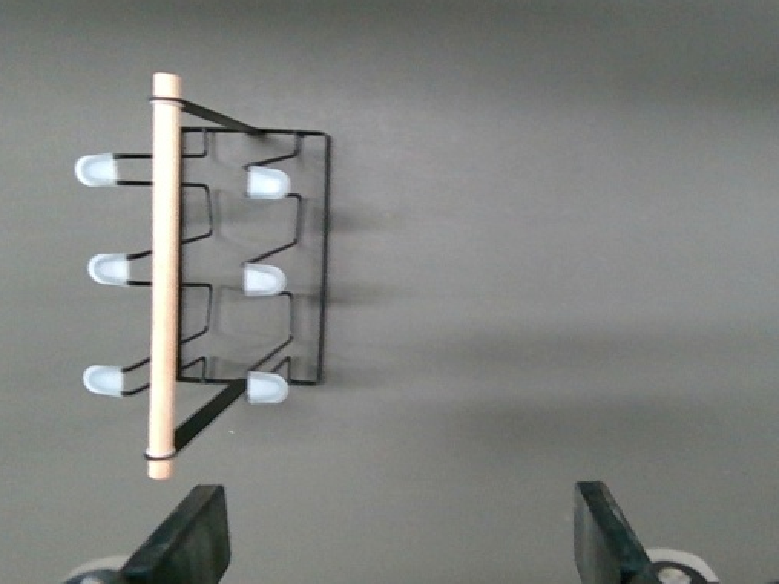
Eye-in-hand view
- distance left right from fingers to the black cup holder located at x=307, y=253? Tell me briefly.
- Maybe 11.0 cm left.
- After going 20 cm forward, am I still short of the black cup holder located at x=307, y=253? Answer yes or no.
- yes
- What's the vertical misalignment between the gripper heading and the black cup holder located at x=307, y=253, seen in the wrist cam? Answer in a sentence.
- Nudge it 6.9 cm up.
